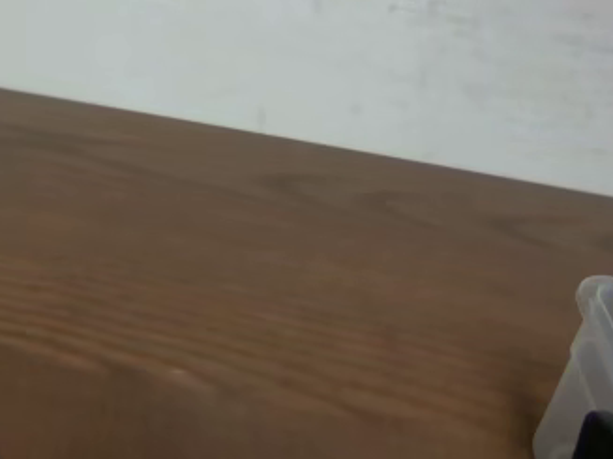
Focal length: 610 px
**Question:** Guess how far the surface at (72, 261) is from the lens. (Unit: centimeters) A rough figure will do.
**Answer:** The camera is 39 cm from the surface at (72, 261).

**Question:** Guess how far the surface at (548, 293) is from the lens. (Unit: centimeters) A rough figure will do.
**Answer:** 46 cm or so.

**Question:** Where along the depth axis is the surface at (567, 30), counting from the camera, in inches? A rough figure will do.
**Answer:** Estimated at 22 in.

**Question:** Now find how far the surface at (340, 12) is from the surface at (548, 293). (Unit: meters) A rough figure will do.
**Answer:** Around 0.30 m.

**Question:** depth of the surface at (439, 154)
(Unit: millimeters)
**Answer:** It's roughly 618 mm from the lens.

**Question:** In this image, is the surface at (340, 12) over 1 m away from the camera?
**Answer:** no

